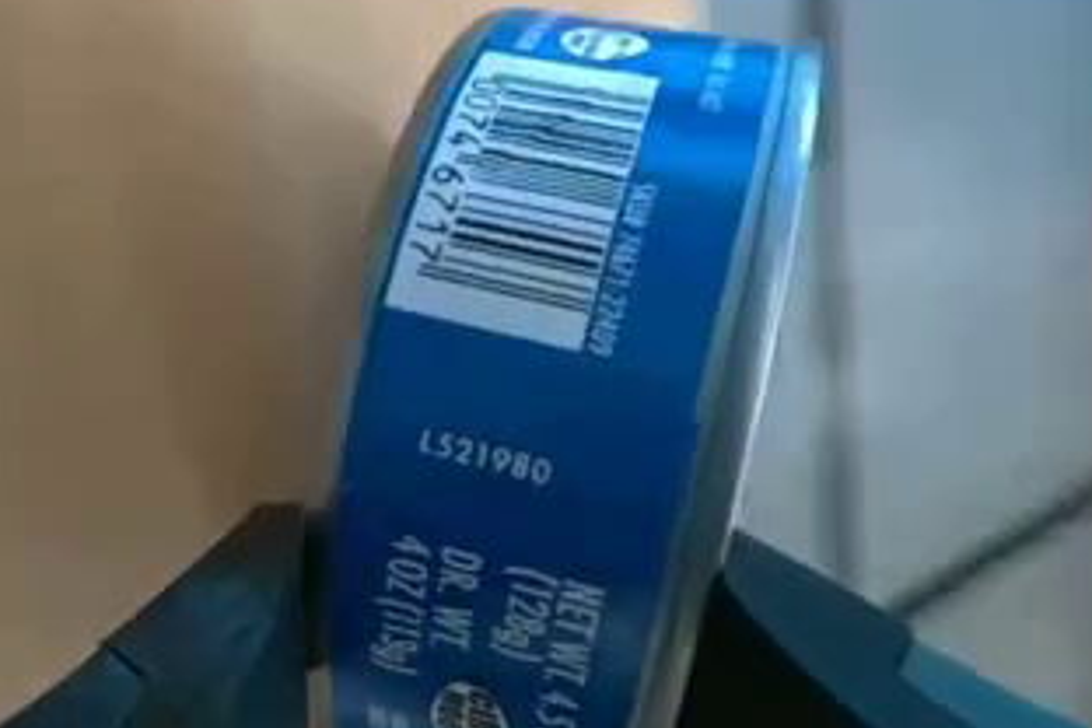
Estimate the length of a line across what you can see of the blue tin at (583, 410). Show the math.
Actual size ≈ 2.9 cm
Edge pixels: (355, 366), (750, 443)
Size in the image = sqrt((750 - 355)^2 + (443 - 366)^2) = 402 px
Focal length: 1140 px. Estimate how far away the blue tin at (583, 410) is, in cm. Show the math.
Distance = focal length * actual size / size in the image = 1140 * 2.9 / 402 = 8.2 cm
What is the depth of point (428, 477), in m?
0.085
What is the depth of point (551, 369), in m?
0.083
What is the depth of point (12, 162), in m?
0.129
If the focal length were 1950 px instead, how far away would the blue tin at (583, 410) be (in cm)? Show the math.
Distance = focal length * actual size / size in the image = 1950 * 2.9 / 402 = 14.1 cm
